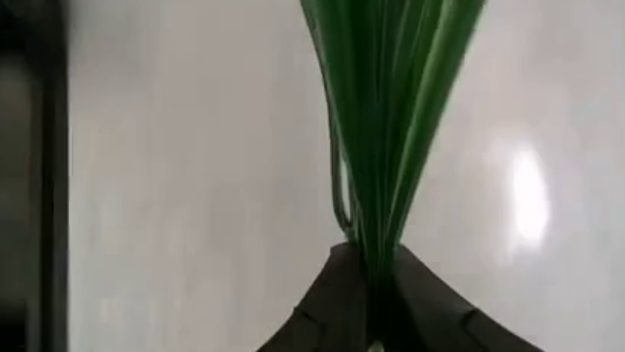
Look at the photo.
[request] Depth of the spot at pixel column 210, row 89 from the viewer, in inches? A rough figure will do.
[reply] 9 inches
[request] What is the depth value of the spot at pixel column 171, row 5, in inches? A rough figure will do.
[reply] 10 inches
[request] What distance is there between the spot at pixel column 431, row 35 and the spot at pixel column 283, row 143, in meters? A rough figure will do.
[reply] 0.14 meters
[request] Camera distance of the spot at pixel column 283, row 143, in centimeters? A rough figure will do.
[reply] 23 centimeters
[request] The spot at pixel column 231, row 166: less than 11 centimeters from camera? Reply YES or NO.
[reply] NO
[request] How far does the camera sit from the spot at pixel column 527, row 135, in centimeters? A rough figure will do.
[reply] 21 centimeters
